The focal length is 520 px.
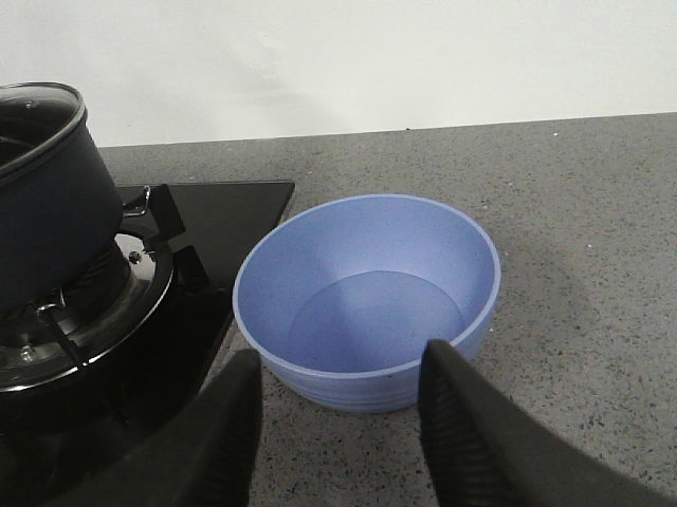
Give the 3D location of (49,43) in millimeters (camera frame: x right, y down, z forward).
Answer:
(-325, -220, 578)

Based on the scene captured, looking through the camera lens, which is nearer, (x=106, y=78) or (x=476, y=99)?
(x=476, y=99)

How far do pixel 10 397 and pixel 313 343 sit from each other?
20.7 cm

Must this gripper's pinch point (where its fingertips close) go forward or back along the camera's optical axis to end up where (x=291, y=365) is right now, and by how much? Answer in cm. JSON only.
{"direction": "forward", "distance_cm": 12.6}

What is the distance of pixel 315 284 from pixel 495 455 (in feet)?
0.956

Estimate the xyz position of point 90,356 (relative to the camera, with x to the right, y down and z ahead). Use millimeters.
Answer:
(-171, 78, 355)

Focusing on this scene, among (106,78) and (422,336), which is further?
(106,78)

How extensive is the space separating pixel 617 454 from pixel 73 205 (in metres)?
0.337

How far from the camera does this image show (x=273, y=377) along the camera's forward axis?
1.095 ft

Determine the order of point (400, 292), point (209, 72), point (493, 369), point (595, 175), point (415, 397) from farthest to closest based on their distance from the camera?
1. point (209, 72)
2. point (595, 175)
3. point (400, 292)
4. point (493, 369)
5. point (415, 397)

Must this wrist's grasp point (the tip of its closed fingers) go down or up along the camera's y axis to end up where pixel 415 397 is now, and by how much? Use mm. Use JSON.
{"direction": "down", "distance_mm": 44}

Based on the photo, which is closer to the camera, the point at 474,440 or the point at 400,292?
the point at 474,440

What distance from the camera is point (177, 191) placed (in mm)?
528

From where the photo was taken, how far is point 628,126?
0.496 m

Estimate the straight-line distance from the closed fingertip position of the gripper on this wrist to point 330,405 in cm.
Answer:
15.5

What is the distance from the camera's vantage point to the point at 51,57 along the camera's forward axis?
588 mm

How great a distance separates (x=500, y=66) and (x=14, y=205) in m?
0.439

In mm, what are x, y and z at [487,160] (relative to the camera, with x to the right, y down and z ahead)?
(137, -79, 494)

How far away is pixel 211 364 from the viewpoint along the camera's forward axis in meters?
0.350

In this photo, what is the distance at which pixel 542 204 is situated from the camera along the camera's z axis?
428 mm

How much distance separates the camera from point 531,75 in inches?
20.52

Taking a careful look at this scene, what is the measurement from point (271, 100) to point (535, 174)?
297 mm

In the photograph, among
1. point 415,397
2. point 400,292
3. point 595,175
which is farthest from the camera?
point 595,175

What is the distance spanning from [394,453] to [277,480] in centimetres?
6.4

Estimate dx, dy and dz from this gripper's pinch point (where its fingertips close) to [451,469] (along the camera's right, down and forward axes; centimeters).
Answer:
(1.9, 0.9, -2.4)

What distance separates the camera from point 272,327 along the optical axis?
0.320 m

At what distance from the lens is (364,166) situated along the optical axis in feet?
1.714
